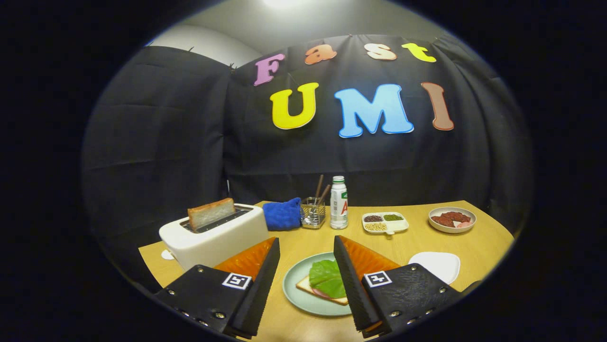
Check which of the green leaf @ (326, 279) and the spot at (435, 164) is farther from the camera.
spot at (435, 164)
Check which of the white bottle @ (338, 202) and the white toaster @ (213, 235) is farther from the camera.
white bottle
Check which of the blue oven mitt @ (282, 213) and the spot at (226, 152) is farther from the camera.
spot at (226, 152)
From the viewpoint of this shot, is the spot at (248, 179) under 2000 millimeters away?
Yep
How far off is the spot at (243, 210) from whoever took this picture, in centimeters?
32.2
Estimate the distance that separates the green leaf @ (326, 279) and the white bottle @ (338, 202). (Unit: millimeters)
303
